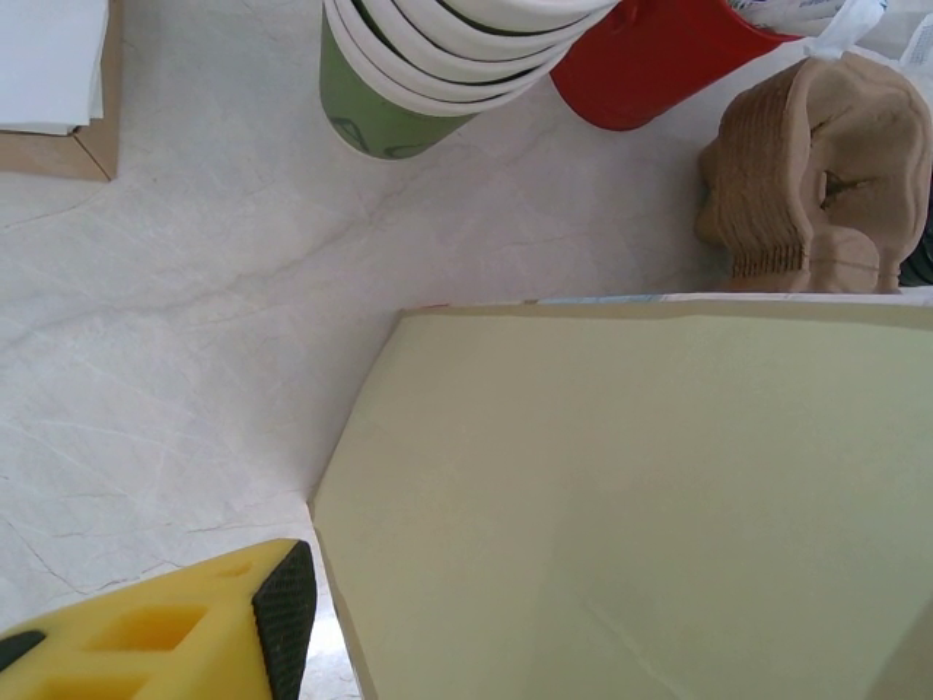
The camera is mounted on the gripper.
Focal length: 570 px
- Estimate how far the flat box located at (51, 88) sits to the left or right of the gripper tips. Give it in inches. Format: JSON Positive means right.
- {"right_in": -5.4}
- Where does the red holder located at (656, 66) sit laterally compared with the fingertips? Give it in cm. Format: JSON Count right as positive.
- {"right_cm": 9.5}
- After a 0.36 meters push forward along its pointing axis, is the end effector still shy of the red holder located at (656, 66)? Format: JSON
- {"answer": false}
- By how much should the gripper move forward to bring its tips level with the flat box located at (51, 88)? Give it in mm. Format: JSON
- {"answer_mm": 143}
